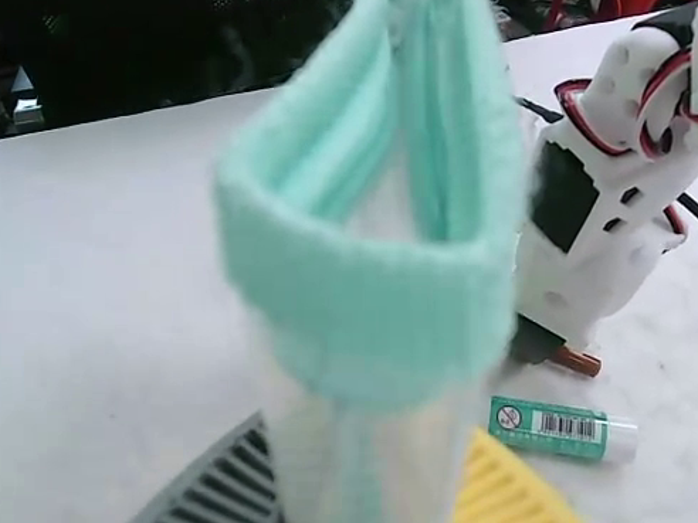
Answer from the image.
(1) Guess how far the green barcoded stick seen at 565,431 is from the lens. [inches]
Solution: 10.1 inches from the camera.
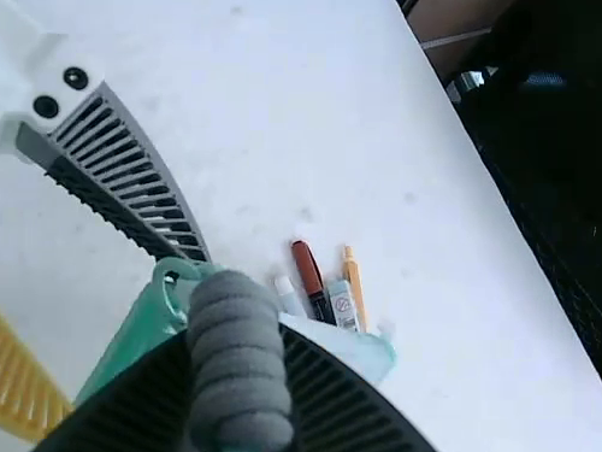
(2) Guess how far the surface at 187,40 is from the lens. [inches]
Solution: 16.9 inches from the camera.
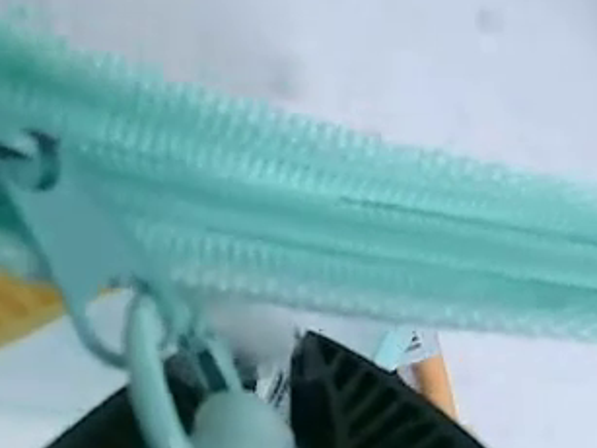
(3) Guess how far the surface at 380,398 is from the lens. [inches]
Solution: 4.7 inches from the camera.
